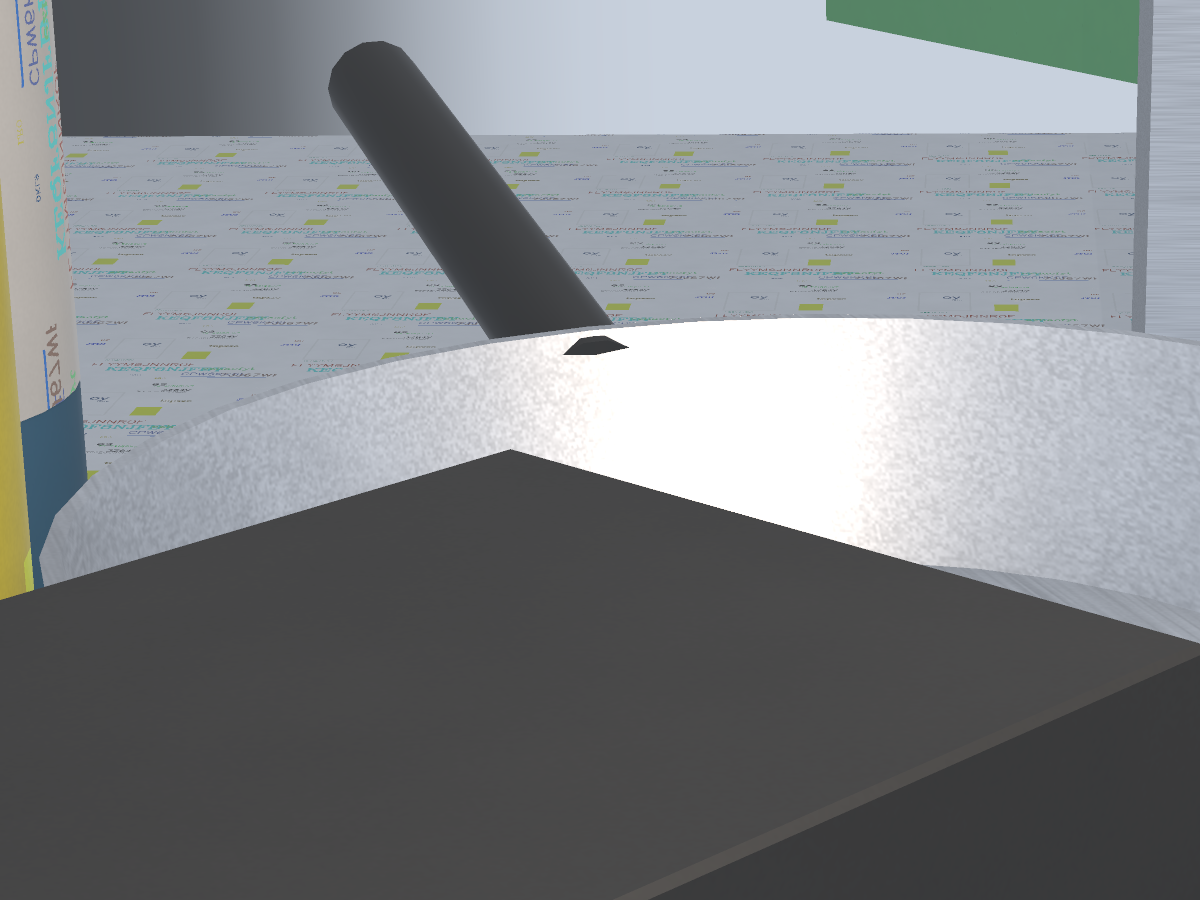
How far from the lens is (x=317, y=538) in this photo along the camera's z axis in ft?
1.087

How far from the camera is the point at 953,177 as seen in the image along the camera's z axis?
457.3 cm

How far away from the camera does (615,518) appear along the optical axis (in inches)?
13.20

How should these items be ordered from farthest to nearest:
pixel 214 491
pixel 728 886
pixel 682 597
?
pixel 214 491 → pixel 682 597 → pixel 728 886

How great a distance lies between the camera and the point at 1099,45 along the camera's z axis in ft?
17.487

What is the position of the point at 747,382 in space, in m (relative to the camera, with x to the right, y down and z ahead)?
(0.028, -0.013, 0.592)

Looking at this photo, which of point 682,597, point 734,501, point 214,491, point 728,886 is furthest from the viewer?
point 734,501

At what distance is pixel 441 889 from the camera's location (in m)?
0.246

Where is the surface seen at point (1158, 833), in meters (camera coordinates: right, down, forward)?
(0.053, 0.036, 0.294)

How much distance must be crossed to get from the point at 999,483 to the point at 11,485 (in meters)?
0.210

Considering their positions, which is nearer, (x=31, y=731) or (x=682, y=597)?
(x=31, y=731)

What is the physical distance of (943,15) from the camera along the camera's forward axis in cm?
568.7

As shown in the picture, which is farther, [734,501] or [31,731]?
[734,501]

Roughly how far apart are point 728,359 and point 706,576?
278 millimetres

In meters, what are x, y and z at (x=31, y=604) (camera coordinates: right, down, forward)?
(-0.057, 0.016, 0.313)

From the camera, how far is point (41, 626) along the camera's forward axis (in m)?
0.307

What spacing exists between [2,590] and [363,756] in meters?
0.179

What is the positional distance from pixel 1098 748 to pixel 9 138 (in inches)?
12.28

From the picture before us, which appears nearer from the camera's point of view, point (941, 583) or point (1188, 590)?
point (941, 583)

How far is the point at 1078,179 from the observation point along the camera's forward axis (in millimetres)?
4537

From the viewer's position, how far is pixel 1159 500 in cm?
56.4

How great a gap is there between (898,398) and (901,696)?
309 millimetres
